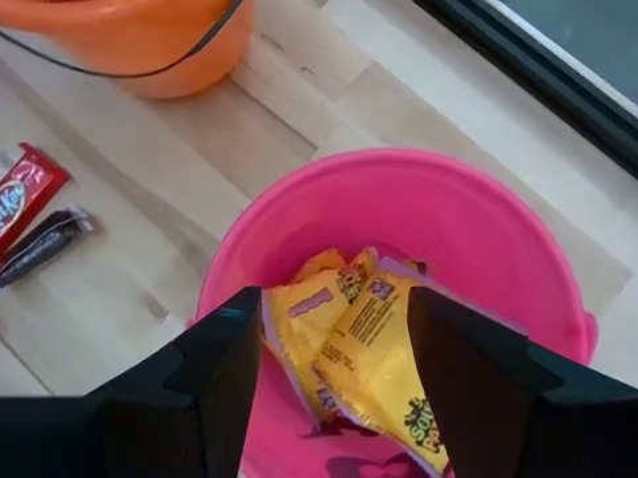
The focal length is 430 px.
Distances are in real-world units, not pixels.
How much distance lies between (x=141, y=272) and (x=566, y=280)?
238 mm

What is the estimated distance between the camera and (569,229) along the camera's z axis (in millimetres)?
288

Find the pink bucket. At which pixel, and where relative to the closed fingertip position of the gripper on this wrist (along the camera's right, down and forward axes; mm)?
[414,252], offset (47, -10, 139)

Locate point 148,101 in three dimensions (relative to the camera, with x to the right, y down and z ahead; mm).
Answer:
(-119, -96, 295)

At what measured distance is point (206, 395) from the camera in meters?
0.059

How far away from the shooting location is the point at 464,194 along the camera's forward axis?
182mm

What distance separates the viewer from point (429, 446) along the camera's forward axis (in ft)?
0.621

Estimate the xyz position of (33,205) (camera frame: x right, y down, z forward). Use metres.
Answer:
(-0.187, -0.022, 0.276)

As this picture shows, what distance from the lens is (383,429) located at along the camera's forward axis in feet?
0.652

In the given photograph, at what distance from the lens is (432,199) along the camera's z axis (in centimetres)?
19.3

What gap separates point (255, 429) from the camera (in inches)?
6.91

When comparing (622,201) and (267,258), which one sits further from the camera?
(622,201)

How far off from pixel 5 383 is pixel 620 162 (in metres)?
0.424

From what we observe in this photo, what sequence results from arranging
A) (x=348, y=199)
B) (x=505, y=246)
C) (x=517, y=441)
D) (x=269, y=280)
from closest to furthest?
(x=517, y=441), (x=505, y=246), (x=348, y=199), (x=269, y=280)

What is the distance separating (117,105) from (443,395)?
0.956 feet

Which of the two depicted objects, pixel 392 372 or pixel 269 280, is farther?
pixel 269 280

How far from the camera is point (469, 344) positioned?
0.254ft

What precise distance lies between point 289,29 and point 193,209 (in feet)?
0.472
